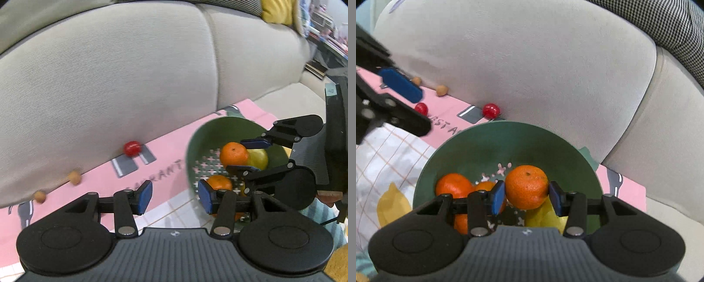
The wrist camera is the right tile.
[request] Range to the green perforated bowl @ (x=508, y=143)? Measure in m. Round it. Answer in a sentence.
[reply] The green perforated bowl @ (x=508, y=143) lies at roughly 0.20 m from the camera.
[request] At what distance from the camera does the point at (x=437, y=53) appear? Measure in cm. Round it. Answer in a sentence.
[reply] Measured from the camera, the point at (x=437, y=53) is 29 cm away.
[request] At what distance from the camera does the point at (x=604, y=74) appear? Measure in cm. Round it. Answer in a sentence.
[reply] Seen from the camera, the point at (x=604, y=74) lies at a depth of 24 cm.
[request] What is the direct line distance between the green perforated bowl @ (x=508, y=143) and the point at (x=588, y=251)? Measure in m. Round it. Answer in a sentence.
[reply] A string stretched from the green perforated bowl @ (x=508, y=143) to the point at (x=588, y=251) would measure 0.17 m.
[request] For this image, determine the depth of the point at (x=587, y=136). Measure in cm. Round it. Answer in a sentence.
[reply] Along the camera's viewing axis, the point at (x=587, y=136) is 29 cm out.
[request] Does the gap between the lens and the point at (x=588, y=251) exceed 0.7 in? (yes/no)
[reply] yes
